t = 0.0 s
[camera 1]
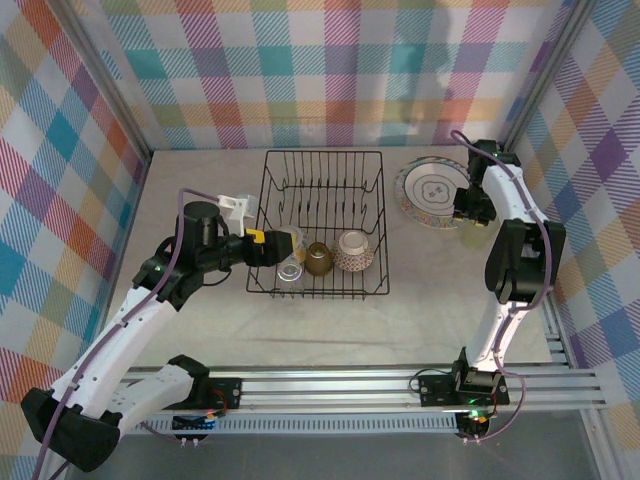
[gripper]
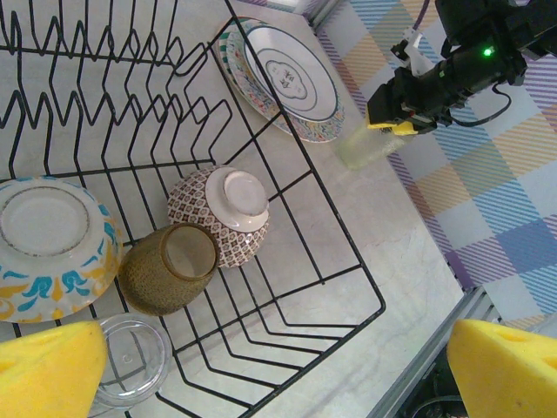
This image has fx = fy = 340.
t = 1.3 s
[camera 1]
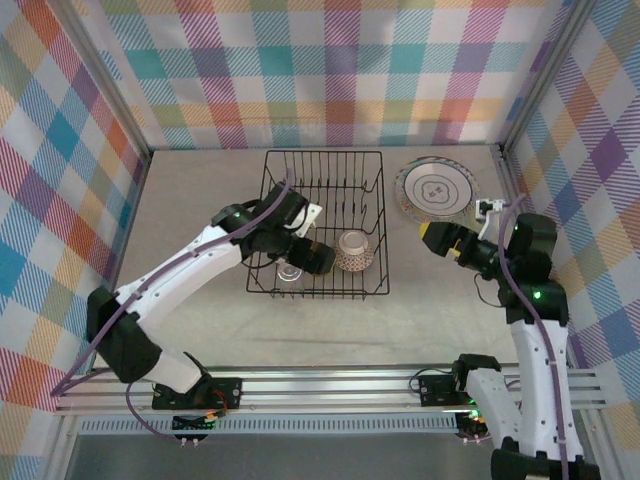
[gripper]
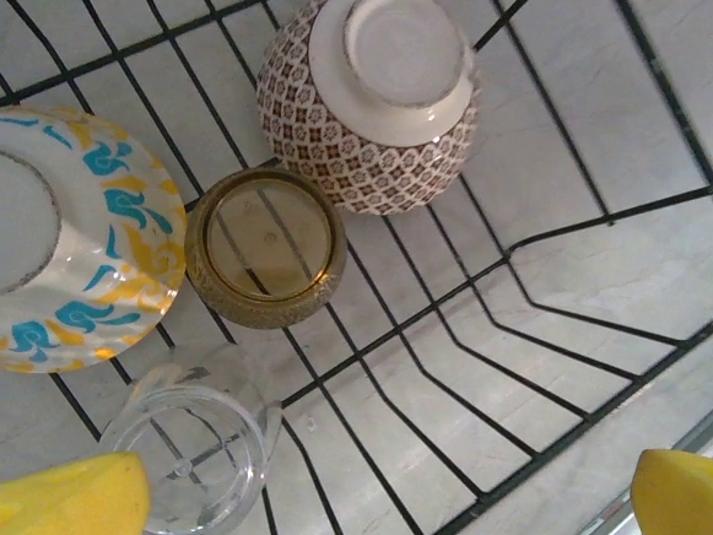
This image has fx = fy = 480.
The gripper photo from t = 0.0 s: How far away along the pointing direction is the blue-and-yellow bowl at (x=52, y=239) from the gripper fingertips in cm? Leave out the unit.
13.3
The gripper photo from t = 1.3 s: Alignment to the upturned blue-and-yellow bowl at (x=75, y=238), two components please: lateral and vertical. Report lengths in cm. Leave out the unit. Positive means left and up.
[+11.4, +1.4]
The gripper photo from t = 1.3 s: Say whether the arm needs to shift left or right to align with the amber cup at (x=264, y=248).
left
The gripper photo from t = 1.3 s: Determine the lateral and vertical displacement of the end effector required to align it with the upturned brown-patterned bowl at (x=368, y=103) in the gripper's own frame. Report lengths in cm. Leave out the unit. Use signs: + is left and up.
[+0.7, +5.6]
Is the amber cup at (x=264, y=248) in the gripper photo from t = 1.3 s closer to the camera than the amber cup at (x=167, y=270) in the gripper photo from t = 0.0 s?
yes
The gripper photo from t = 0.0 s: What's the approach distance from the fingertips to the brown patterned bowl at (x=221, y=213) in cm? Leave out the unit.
22.6
